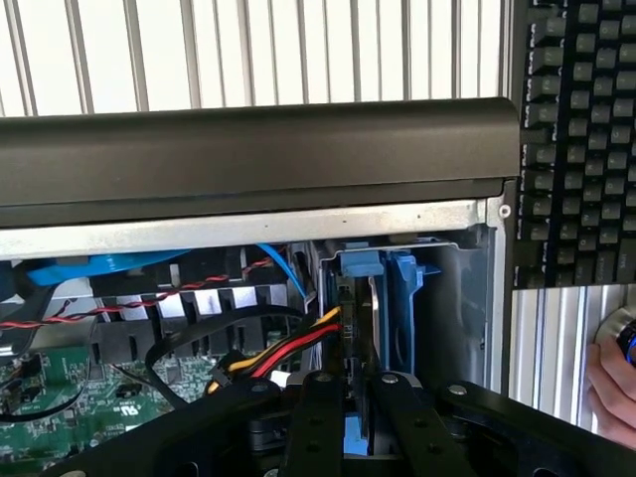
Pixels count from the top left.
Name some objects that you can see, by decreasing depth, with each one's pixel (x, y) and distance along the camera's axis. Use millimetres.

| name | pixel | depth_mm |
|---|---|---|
| green circuit board | [110, 404] | 306 |
| black keyboard | [576, 227] | 296 |
| blue plastic drive bracket | [406, 277] | 185 |
| blue plastic drive bracket | [361, 263] | 156 |

